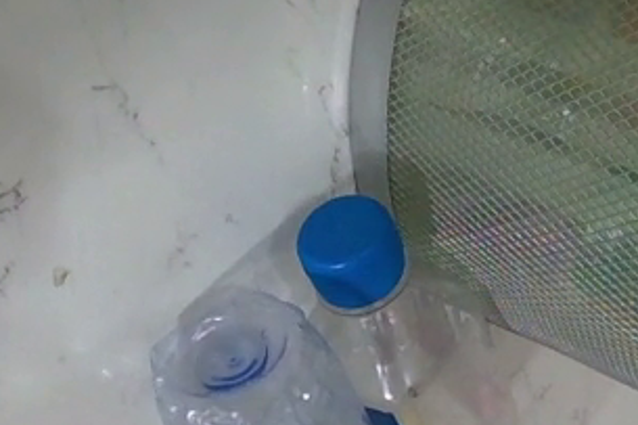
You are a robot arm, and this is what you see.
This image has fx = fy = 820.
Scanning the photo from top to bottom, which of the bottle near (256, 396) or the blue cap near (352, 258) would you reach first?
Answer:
The blue cap
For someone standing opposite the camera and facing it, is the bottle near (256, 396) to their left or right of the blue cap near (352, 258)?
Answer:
Right
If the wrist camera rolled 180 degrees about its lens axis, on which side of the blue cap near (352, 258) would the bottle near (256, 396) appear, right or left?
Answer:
Right
